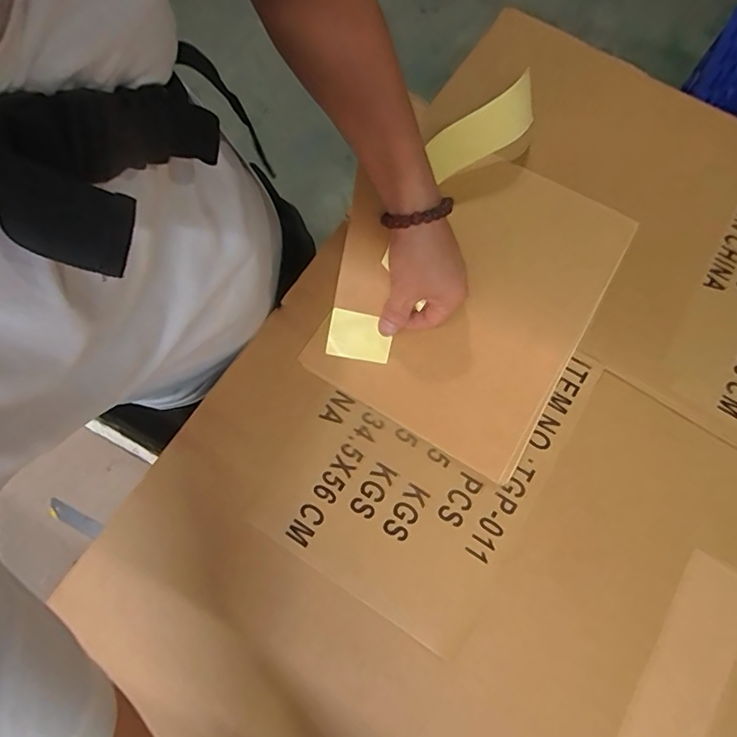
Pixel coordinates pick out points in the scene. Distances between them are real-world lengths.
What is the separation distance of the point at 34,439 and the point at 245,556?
9.22 inches

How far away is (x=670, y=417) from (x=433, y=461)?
21.9 cm

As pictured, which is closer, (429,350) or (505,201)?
(429,350)

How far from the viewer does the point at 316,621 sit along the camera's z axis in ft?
1.26

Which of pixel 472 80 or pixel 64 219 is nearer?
pixel 64 219

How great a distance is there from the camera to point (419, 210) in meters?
0.37

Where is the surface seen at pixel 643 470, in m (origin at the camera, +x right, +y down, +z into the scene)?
(0.239, 0.089, 0.418)

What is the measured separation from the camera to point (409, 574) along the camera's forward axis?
39.5 centimetres

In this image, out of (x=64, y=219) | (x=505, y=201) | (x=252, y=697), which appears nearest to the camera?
(x=64, y=219)

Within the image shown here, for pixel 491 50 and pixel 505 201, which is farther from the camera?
pixel 491 50

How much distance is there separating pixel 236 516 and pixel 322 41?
371 mm

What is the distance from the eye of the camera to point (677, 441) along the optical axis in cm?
42.8

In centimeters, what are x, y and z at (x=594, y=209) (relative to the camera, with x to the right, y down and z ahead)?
(23.1, -16.3, 49.3)

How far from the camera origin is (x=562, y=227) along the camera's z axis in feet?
1.60

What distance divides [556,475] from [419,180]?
0.27 meters

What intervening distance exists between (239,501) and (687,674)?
1.259 feet

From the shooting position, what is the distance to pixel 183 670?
0.38 metres

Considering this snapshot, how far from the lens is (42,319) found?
20.1cm

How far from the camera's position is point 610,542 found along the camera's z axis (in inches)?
15.67

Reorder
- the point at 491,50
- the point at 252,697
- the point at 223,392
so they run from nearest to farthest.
the point at 252,697 → the point at 223,392 → the point at 491,50

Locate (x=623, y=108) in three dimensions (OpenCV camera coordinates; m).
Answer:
(0.289, -0.295, 0.547)

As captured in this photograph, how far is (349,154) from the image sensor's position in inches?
59.59

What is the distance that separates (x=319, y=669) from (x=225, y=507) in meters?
0.15
